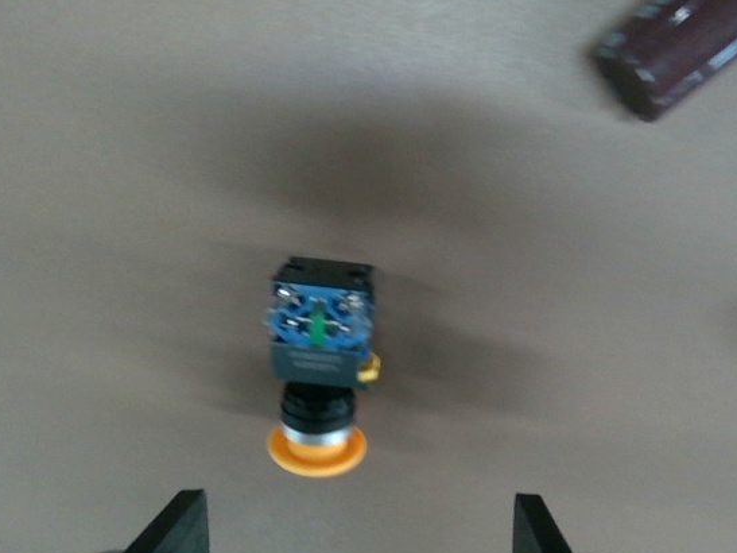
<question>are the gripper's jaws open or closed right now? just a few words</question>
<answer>open, spread apart</answer>
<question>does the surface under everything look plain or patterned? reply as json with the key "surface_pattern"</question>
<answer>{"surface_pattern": "plain"}</answer>
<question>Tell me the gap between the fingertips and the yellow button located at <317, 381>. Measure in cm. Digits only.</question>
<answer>4.8</answer>
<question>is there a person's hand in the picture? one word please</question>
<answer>no</answer>
